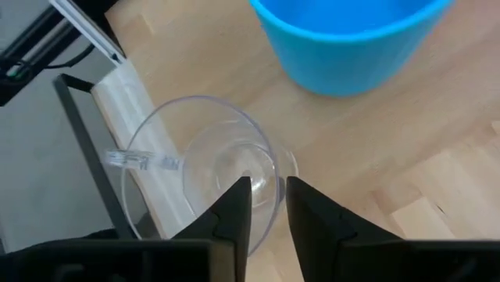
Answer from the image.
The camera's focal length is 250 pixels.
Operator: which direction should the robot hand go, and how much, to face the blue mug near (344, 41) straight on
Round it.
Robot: Translate 2cm right and 6cm up.
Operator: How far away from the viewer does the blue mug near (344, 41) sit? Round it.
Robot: Approximately 9cm.
